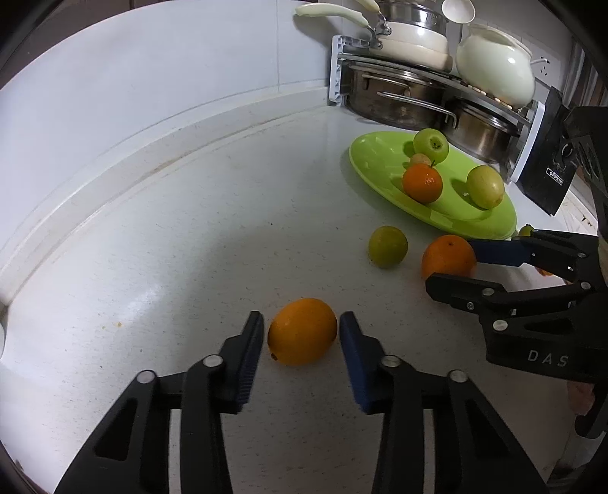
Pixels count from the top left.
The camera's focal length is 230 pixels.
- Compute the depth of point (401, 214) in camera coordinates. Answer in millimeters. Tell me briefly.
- Approximately 200 mm.
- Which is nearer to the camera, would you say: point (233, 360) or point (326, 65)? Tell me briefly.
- Point (233, 360) is nearer.
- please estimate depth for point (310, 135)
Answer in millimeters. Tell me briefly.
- Point (310, 135) sits about 309 mm away.
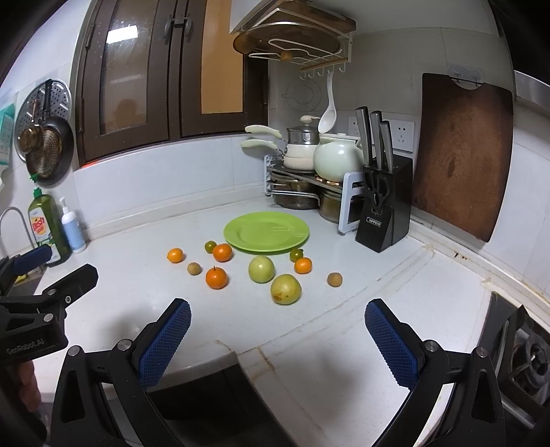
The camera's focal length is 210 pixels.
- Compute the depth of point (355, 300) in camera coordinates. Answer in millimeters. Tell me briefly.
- Approximately 344 mm.
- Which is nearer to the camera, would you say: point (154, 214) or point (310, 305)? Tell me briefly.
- Point (310, 305) is nearer.
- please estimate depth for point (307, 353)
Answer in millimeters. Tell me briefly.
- Point (307, 353) sits about 255 mm away.
